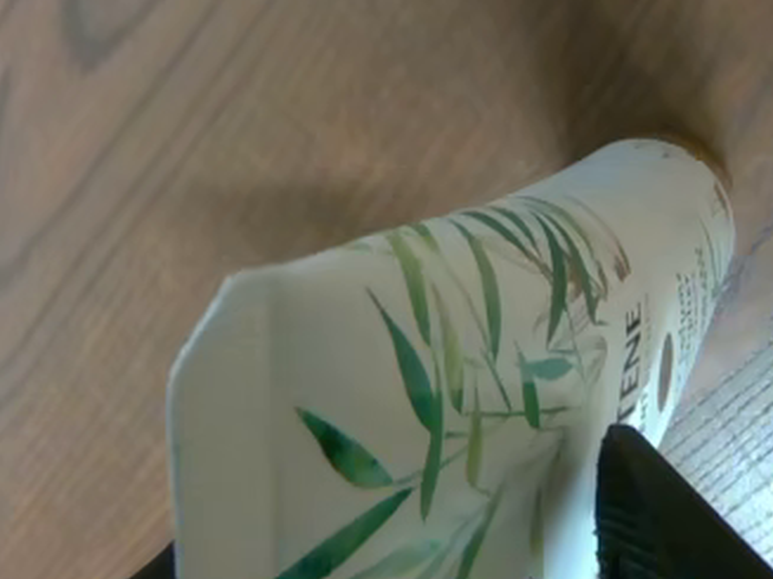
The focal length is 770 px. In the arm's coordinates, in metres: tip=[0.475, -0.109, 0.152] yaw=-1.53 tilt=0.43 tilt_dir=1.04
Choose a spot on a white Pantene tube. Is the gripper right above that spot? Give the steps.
White Pantene tube: pixel (317, 417)
Where the gripper would land: (650, 219)
Gap right in the picture: about 0.000 m
Gap up in the picture: about 0.024 m (measured in the arm's xy plane; from this camera angle, the point appears below the landing spot)
Picture right, in the arm's axes = (cos(yaw), sin(yaw)) = (cos(-1.53), sin(-1.53)) = (0.041, -0.999)
Picture up, in the arm's axes = (-sin(yaw), cos(yaw)) = (0.999, 0.041)
Move = gap right * picture right + gap up * picture up = 0.000 * (0.041, -0.999) + 0.024 * (0.999, 0.041) = (0.024, 0.001) m
New position = tip + move = (0.475, -0.109) + (0.024, 0.001) = (0.499, -0.108) m
Distance to move = sqrt(0.024^2 + 0.001^2) = 0.024 m
Lined up (within 0.02 m)? 0.024 >= 0.02, so no
